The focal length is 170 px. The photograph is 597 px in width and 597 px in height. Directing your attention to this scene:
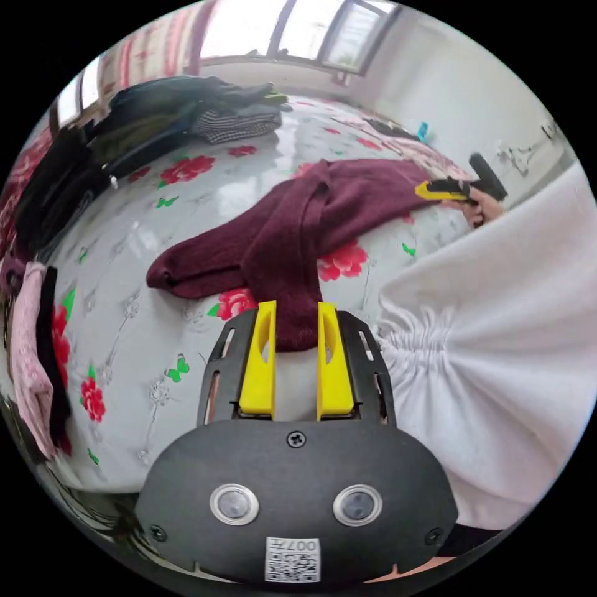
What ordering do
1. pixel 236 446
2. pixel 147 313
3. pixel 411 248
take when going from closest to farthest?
1. pixel 236 446
2. pixel 147 313
3. pixel 411 248

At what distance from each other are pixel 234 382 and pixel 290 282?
17.9 cm

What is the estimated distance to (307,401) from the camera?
0.202 metres

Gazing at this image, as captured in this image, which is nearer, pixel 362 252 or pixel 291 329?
pixel 291 329

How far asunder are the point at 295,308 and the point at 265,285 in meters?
0.051

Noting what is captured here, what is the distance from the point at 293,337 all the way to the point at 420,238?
38.8 cm

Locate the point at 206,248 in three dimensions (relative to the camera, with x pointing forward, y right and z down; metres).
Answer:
(0.230, -0.138, -0.081)

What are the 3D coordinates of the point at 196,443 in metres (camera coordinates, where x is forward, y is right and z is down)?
(0.041, -0.035, 0.047)

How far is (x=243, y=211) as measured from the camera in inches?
11.15

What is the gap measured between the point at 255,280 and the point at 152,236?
228mm

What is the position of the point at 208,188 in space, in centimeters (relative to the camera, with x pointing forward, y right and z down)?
(29.1, -19.2, -24.1)

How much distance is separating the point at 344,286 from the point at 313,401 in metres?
0.171

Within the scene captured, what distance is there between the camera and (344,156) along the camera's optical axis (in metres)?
0.438

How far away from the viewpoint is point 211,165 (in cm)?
32.0

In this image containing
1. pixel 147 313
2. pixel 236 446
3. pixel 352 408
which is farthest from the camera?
pixel 147 313

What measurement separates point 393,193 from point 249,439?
541 mm

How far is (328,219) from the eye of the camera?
27.4 centimetres

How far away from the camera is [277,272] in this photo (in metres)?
0.233

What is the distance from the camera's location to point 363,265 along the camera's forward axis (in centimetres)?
28.7

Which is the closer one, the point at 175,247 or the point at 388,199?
the point at 175,247

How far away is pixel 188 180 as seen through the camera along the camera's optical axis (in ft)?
0.958

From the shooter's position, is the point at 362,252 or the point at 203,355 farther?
the point at 362,252

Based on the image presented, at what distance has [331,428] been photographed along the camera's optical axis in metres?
0.049
